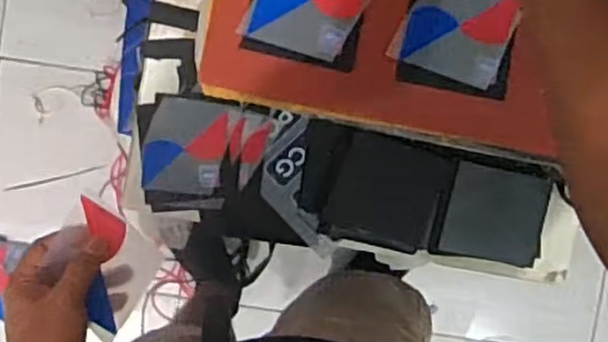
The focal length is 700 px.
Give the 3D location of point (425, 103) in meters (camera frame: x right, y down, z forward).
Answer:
(0.094, -0.055, 0.584)

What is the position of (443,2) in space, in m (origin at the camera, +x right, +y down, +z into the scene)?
(0.109, -0.135, 0.580)

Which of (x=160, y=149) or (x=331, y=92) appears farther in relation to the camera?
(x=160, y=149)

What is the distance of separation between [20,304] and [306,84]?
275 mm

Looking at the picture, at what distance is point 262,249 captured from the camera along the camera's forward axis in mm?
1326

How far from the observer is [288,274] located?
1307 millimetres

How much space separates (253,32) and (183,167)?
0.631 feet

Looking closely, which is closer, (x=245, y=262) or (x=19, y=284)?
(x=19, y=284)

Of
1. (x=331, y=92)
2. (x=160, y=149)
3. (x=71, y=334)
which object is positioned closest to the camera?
(x=71, y=334)

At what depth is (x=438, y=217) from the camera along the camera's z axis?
730 mm

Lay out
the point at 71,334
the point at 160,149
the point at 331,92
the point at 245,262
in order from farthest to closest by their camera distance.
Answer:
1. the point at 245,262
2. the point at 160,149
3. the point at 331,92
4. the point at 71,334

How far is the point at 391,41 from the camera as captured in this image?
0.57m

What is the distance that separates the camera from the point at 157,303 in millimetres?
1322

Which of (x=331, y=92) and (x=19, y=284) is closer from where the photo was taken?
(x=19, y=284)

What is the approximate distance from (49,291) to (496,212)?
0.44 meters

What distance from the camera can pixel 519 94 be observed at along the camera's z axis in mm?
588

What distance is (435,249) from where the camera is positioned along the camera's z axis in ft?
2.41

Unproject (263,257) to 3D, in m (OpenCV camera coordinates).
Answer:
(-0.081, 0.162, 1.327)

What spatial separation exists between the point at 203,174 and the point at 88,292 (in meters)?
0.20

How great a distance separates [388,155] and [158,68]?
0.24 meters

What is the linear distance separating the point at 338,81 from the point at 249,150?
0.553 ft

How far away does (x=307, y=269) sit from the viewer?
1.29m

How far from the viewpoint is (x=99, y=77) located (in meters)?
1.24
